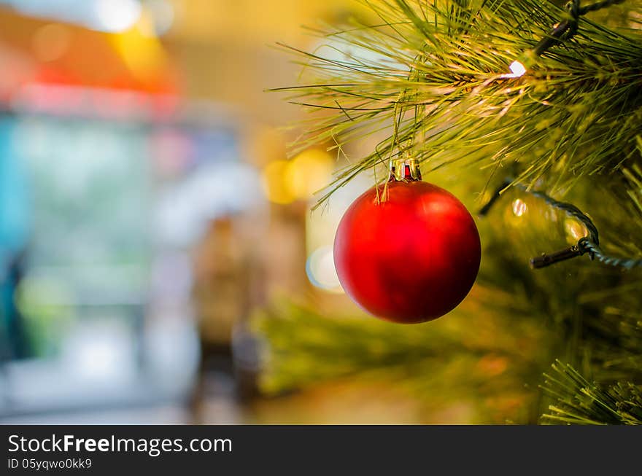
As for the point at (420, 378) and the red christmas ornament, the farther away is the point at (420, 378).
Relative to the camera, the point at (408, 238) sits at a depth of 394 millimeters.
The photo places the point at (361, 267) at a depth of 396 millimeters.
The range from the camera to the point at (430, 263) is 394 millimeters.
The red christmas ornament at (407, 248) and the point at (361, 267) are 21 millimeters apart.
